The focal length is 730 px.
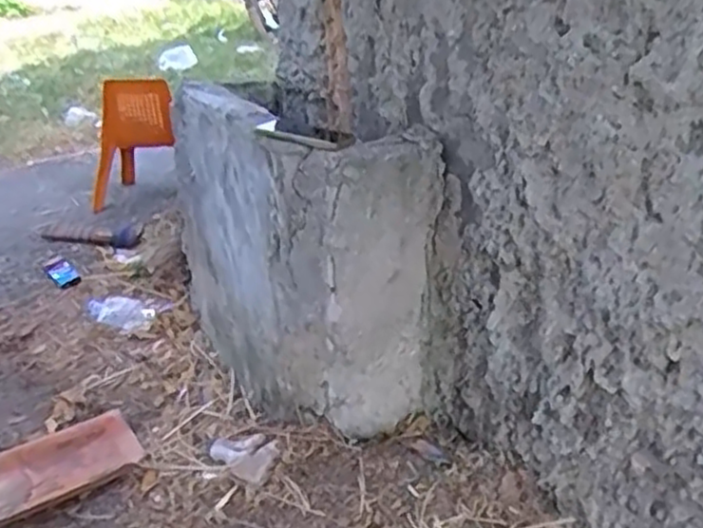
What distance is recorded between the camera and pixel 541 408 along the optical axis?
3.777 feet

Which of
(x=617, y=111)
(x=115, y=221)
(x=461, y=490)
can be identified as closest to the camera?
(x=617, y=111)

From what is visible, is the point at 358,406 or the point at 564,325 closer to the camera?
the point at 564,325

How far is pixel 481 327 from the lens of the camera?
1227mm

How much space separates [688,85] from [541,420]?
0.57 metres

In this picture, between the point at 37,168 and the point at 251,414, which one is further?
the point at 37,168

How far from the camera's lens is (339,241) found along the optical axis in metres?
1.20

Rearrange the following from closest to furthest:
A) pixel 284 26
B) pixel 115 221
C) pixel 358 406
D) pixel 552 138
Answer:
pixel 552 138 → pixel 358 406 → pixel 284 26 → pixel 115 221

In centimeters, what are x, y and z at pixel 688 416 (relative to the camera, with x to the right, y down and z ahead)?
(42.9, 19.4, 92.8)

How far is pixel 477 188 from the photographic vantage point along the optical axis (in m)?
1.17

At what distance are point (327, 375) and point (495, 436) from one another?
0.31 meters

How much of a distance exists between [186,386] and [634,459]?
95.0cm

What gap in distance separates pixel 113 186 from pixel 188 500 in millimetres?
1363

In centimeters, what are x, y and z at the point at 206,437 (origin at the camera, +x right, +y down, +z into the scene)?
(-28.8, 34.4, 144.6)

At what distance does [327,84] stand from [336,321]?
492 mm

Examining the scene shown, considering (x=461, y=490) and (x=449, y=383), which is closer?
(x=461, y=490)

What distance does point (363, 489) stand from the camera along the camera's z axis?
4.055ft

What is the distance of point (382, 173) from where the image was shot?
119.6 cm

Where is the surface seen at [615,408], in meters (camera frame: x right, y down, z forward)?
(0.372, 0.204, 1.028)

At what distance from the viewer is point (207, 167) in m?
1.48

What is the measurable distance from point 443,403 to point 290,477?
319 millimetres

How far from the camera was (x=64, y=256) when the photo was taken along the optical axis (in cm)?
203.6

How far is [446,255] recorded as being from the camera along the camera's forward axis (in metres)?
1.28
